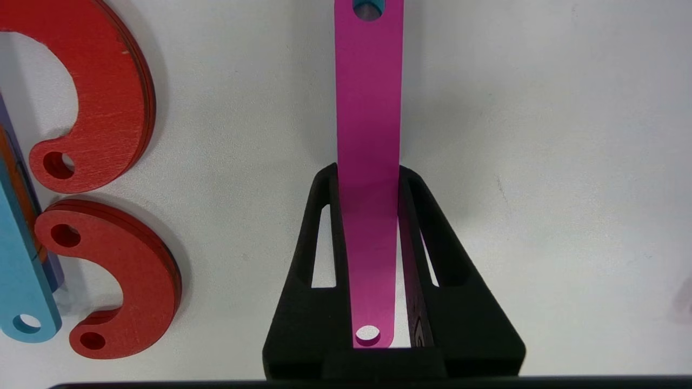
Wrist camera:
What's the z-distance of the blue strip at (21, 270) from the camera? A rough figure will do.
13 centimetres.
From this vantage point, how far off is the pink strip at (369, 108)? A rough figure will do.
10 centimetres.
How far into the scene is the surface at (206, 326), counting from the camera? A rough figure will do.
15 centimetres.
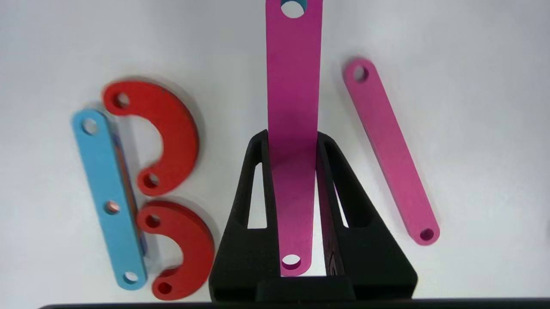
What's the z-distance of the long pink strip at (294, 107) from the camera? A rough figure will do.
11 centimetres.
From this vantage point, how far off is the surface at (319, 244)? A rough figure will do.
19 centimetres.
How far into the scene is the surface at (475, 58), counting from the camera? A rough figure will do.
16 centimetres.
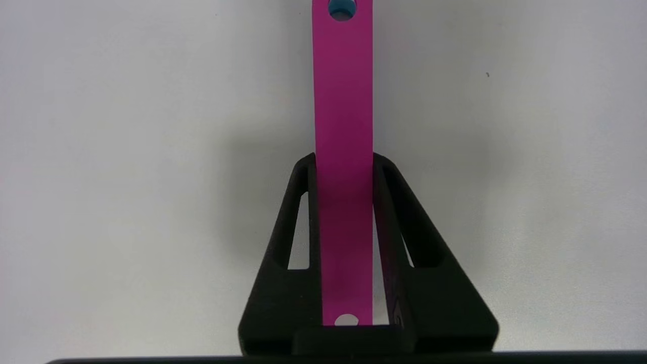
What's the z-distance of the strip at (342, 101) from the camera? A rough figure will do.
10 centimetres.
From this vantage point, how far off is the surface at (37, 274)? A rough figure will do.
15 centimetres.
How far into the scene is the surface at (349, 240), counting from the camera? A rough figure will do.
12 centimetres.
